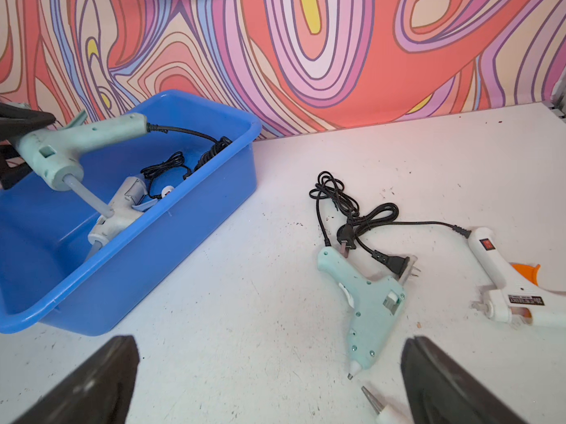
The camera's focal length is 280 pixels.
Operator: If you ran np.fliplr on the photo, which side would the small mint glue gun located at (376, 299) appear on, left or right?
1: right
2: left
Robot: 2
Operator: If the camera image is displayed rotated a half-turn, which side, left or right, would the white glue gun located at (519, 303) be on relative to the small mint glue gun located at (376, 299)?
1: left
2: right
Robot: 1
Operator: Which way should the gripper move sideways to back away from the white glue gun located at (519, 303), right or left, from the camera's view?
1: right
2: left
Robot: 2
